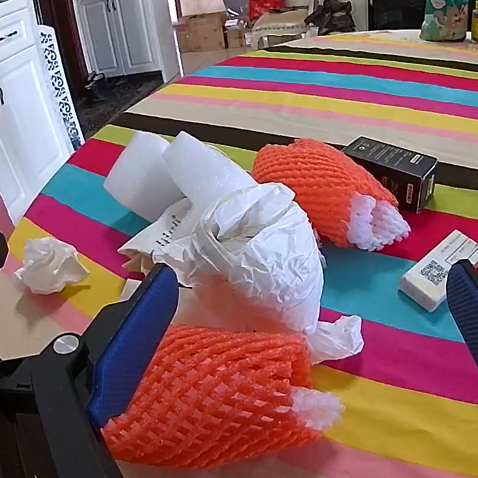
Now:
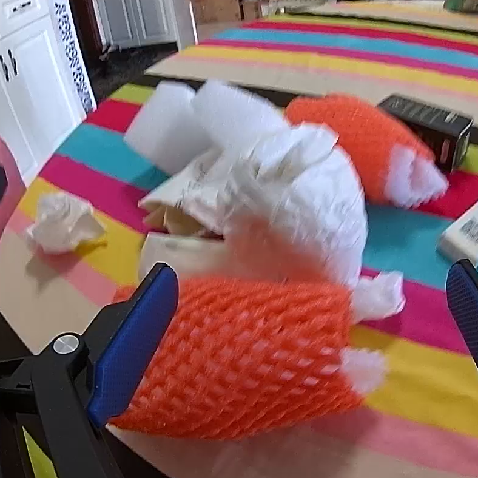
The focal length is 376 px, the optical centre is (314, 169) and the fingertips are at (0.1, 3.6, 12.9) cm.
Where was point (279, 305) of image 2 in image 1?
[236, 353]
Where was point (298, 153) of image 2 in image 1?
[255, 212]
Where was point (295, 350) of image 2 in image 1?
[251, 393]
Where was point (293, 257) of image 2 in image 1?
[252, 308]
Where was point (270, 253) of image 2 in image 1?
[232, 304]
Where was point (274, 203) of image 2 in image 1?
[231, 262]
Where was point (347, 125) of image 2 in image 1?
[311, 173]
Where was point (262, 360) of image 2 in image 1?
[223, 401]
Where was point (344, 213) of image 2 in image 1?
[297, 268]
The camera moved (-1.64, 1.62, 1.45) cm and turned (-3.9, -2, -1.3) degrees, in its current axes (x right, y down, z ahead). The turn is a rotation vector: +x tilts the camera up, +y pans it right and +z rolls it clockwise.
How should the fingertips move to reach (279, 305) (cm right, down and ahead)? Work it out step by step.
Match in image 1: (236, 353)
Lens distortion: too large to triangulate
Depth ≈ 13.3 cm
Right of the camera ≈ -1.3 cm
Down from the camera ≈ 5.1 cm
From the fingertips = (right, down, depth) − fingertips = (-1.3, 5.1, 13.3) − (0.1, 3.6, 12.9) = (-1.4, 1.5, 0.4) cm
Between the fingers? maybe
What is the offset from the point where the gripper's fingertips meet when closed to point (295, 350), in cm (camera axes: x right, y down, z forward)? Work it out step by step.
Match in image 1: (251, 393)
Lens distortion: too large to triangulate
Depth ≈ 12.2 cm
Right of the camera ≈ -0.7 cm
Down from the camera ≈ 6.5 cm
From the fingertips = (right, down, depth) − fingertips = (-0.7, 6.5, 12.2) − (0.1, 3.6, 12.9) = (-0.8, 2.9, -0.7) cm
Between the fingers? no
